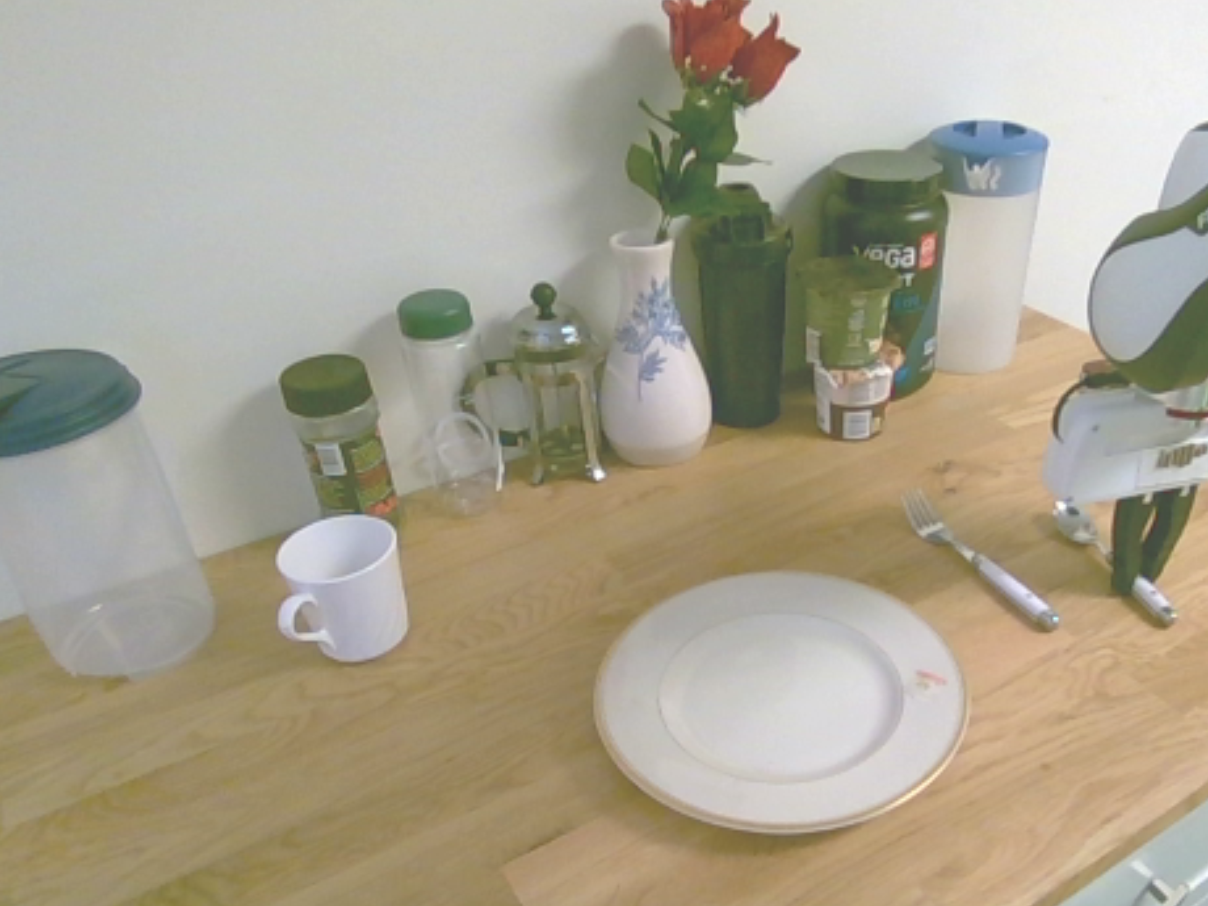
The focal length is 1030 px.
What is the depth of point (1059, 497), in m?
0.74
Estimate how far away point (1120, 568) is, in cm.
82.2
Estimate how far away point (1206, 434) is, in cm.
75.0
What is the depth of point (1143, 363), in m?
0.58
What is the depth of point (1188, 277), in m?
0.54
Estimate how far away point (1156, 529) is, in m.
0.81
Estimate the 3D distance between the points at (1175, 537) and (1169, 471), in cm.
7.1
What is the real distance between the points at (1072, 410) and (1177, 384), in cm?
13.6
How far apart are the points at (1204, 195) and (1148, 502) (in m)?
0.29
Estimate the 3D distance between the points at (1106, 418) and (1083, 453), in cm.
2.8
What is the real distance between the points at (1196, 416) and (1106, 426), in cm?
6.4
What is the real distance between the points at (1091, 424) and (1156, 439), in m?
0.06
